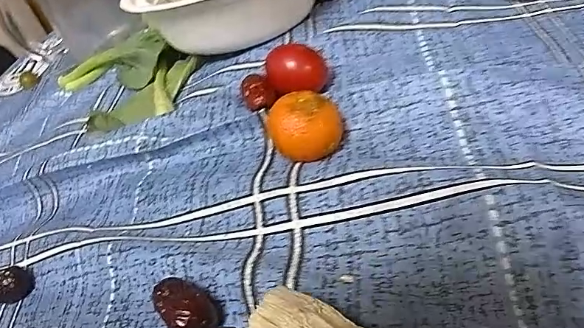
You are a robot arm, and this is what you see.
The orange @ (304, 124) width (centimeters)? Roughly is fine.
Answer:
3 cm
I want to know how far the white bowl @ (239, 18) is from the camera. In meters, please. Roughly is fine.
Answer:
0.25 m
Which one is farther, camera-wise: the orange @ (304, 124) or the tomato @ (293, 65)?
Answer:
the tomato
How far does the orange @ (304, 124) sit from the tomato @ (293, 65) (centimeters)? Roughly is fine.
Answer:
5 cm
